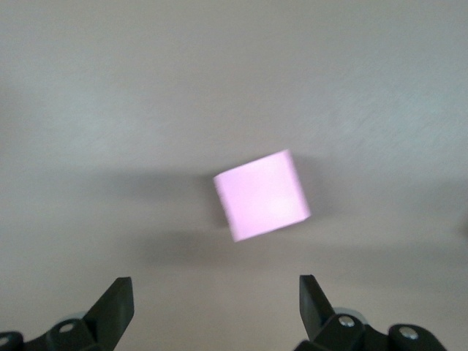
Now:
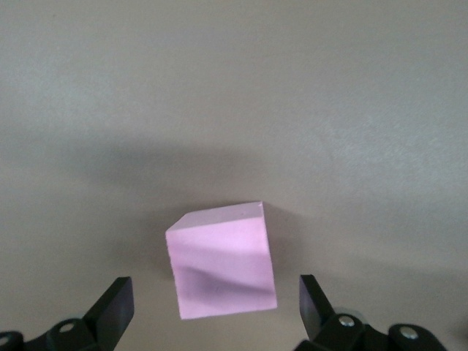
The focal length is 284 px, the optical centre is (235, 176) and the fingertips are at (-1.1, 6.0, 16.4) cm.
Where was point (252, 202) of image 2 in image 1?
[280, 151]
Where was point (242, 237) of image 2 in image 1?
[277, 179]
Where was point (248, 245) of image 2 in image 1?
[283, 184]
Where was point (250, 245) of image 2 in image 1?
[284, 184]
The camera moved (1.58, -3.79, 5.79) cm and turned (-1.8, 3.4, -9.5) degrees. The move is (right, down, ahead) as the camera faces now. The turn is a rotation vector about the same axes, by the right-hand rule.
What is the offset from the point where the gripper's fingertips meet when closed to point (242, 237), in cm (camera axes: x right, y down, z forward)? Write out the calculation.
Same point in image 1: (277, 179)
Lens distortion: small
Corrected for the turn = (277, 179) rotated by (1.8, -3.4, 9.5) degrees = (260, 176)
Disparity in y = 176 - 237 = -61 px
Pixels from centre = 176 - 176 = 0 px
Depth = (focal length × move down - pixels from centre × move ahead) / disparity = (284 × (-3.79) - 0 × 5.79) / (-61) = (-1076.36 - 0) / (-61) = -1076.36 / (-61) = 17.6 cm
Right of the camera = (x - centre x) × depth / focal length = (242 - 235) × 17.6 / 284 = 0.4 cm
Down from the camera = (y - centre y) × depth / focal length = (237 - 176) × 17.6 / 284 = 3.8 cm
Offset = (right, down, depth) - fingertips = (0.4, 3.8, 17.6) - (-1.1, 6.0, 16.4) = (1.5, -2.2, 1.2) cm
Is that point where the fingertips would close? no
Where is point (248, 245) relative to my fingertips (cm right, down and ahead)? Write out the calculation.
Same point in image 1: (283, 184)
Lens distortion: small
Corrected for the turn = (283, 184) rotated by (1.8, -3.4, 9.5) degrees = (265, 181)
Disparity in y = 181 - 245 = -64 px
Pixels from centre = 181 - 176 = 5 px
Depth = (focal length × move down - pixels from centre × move ahead) / disparity = (284 × (-3.79) - 5 × 5.79) / (-64) = (-1076.36 - 28.95) / (-64) = -1105.31 / (-64) = 17.3 cm
Right of the camera = (x - centre x) × depth / focal length = (248 - 235) × 17.3 / 284 = 0.8 cm
Down from the camera = (y - centre y) × depth / focal length = (245 - 176) × 17.3 / 284 = 4.2 cm
Offset = (right, down, depth) - fingertips = (0.8, 4.2, 17.3) - (-1.1, 6.0, 16.4) = (1.9, -1.8, 0.9) cm
Is that point where the fingertips would close? maybe
